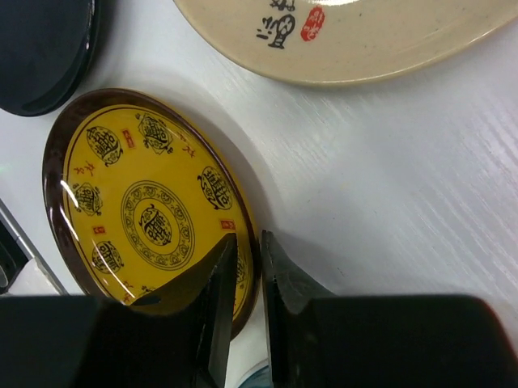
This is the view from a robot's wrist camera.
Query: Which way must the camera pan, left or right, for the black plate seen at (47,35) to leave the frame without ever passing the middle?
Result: right
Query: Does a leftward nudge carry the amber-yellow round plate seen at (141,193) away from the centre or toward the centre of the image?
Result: away from the centre
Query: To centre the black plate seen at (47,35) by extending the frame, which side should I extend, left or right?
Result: left
